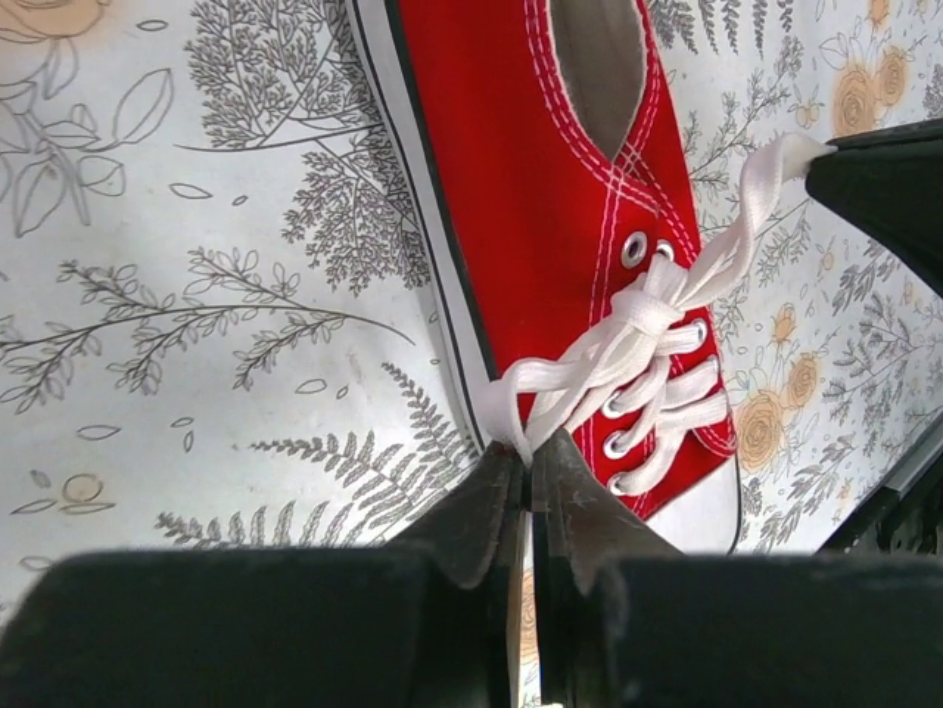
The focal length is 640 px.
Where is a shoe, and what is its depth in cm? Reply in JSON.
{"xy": [519, 87], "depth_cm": 15.7}
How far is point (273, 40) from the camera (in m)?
0.161
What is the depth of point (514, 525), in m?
0.090
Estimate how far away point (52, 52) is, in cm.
13.6
